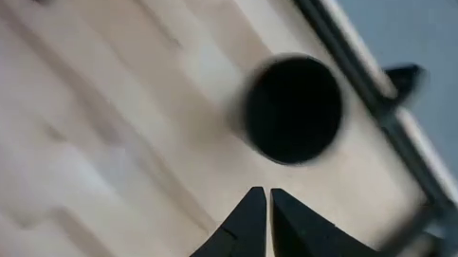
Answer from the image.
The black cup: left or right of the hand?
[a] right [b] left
a
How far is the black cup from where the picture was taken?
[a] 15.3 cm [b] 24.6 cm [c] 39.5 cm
b
